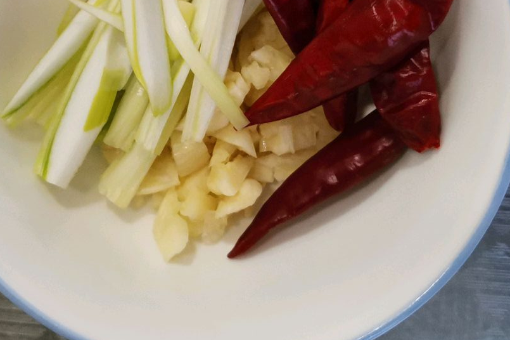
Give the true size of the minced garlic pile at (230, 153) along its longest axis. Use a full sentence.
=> Judging from the image, the minced garlic pile at (230, 153) is about 0.062m long.
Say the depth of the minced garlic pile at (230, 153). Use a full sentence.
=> From the look of it, the minced garlic pile at (230, 153) is 0.206m from the camera.
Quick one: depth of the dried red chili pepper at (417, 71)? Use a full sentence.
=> From the viewpoint of this photo, the dried red chili pepper at (417, 71) is 0.191m away.
